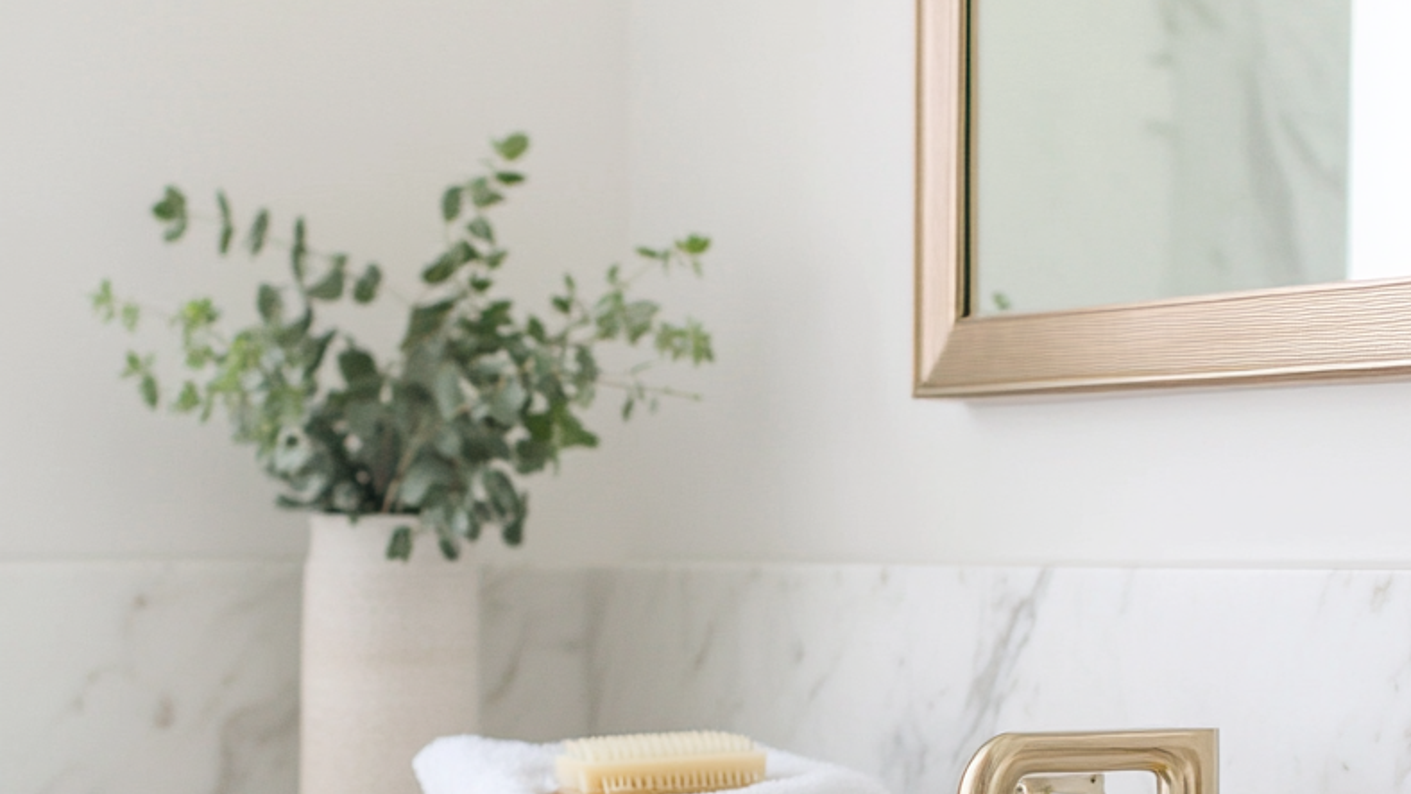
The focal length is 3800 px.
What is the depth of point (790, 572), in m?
2.022
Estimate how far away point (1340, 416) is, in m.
1.676
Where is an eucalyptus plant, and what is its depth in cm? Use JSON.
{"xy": [434, 375], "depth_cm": 199.6}
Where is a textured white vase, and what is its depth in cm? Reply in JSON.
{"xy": [376, 681], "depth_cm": 202.5}
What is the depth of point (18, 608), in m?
2.049
